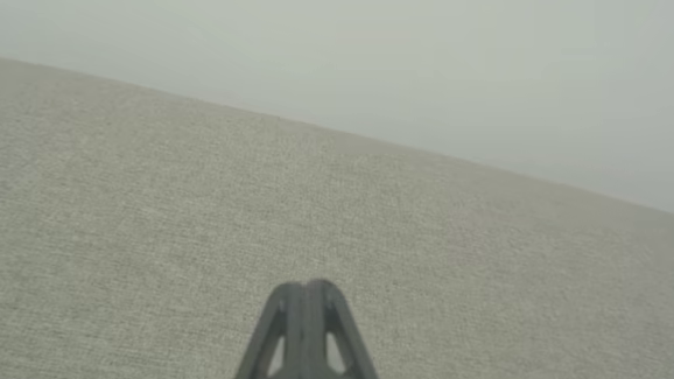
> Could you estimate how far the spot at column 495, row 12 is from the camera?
62.2 centimetres
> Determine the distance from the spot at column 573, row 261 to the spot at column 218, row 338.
24.4 centimetres
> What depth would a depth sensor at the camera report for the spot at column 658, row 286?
37.2 centimetres
